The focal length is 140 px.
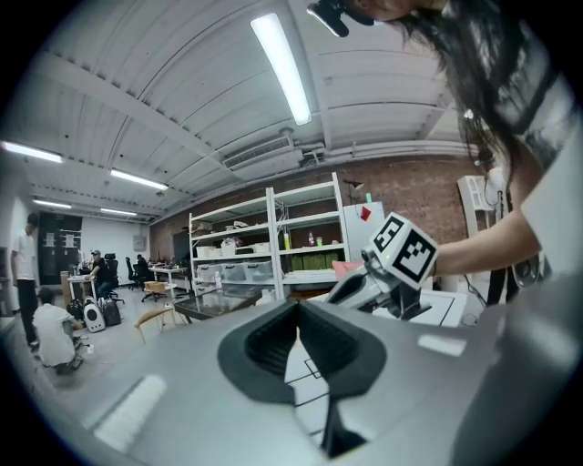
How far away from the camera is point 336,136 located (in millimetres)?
2235

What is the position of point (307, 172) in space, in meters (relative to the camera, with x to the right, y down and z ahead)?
(0.268, -1.222, 2.664)

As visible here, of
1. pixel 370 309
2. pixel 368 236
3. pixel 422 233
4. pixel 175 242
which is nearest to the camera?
pixel 422 233

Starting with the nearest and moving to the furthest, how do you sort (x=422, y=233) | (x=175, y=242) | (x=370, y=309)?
(x=422, y=233)
(x=370, y=309)
(x=175, y=242)

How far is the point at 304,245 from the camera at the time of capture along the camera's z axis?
2.55 m

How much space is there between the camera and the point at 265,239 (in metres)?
2.73

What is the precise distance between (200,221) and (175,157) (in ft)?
4.87

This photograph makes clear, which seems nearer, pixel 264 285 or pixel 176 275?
pixel 264 285

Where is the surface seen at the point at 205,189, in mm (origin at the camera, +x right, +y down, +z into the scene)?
(-2566, -1230, 3476)

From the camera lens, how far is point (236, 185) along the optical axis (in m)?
3.06

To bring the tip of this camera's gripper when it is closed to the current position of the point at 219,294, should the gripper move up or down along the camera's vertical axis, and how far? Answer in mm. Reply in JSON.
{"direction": "down", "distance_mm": 642}

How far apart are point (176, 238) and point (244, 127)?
366.3 centimetres

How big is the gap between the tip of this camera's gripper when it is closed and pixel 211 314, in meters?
1.11

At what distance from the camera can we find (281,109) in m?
1.57

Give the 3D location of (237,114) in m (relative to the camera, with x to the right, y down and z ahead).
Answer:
(-0.808, -1.678, 1.509)

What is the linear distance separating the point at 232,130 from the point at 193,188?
2454mm

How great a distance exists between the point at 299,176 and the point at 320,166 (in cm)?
47.0

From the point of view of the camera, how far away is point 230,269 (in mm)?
2142

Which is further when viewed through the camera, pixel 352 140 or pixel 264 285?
pixel 352 140

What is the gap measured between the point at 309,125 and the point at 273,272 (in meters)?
2.42

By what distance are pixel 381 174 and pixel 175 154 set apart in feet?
12.88

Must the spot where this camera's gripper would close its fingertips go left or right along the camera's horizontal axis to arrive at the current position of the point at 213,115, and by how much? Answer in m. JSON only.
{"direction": "left", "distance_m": 1.141}

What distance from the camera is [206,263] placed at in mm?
2826

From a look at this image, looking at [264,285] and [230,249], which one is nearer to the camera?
[264,285]

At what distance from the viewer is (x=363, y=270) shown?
0.745ft

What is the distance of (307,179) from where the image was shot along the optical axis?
8.725 feet

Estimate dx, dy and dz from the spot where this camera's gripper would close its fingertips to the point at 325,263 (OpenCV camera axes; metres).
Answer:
(0.477, 0.433, 1.954)
